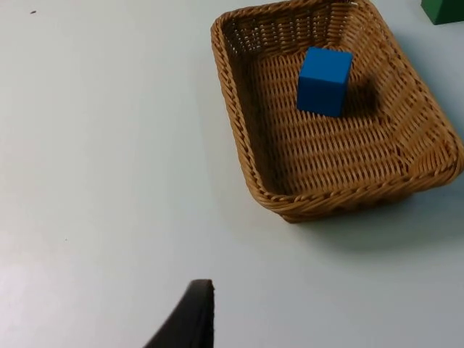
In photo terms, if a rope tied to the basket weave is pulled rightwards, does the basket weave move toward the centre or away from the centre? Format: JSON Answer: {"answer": "away from the centre"}
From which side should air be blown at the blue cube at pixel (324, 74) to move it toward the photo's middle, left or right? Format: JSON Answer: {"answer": "right"}
